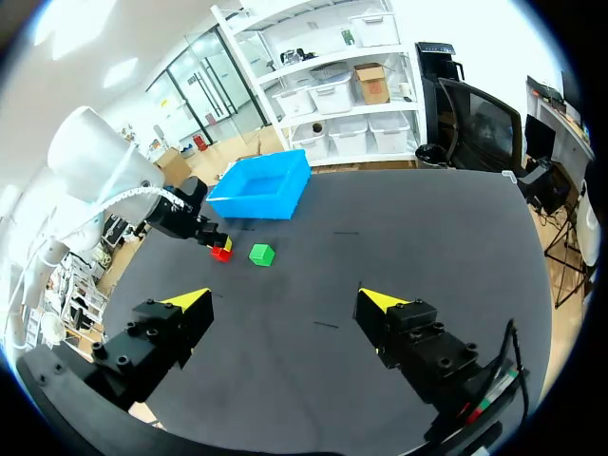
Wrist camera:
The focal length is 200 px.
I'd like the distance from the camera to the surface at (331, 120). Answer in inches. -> approx. 56.5 inches
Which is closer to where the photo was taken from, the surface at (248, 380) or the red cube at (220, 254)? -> the surface at (248, 380)
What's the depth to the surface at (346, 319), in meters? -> approx. 0.244 meters
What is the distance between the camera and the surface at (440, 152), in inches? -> approx. 42.6 inches
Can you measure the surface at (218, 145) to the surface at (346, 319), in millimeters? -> approx. 4131 millimeters
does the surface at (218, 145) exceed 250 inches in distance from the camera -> no
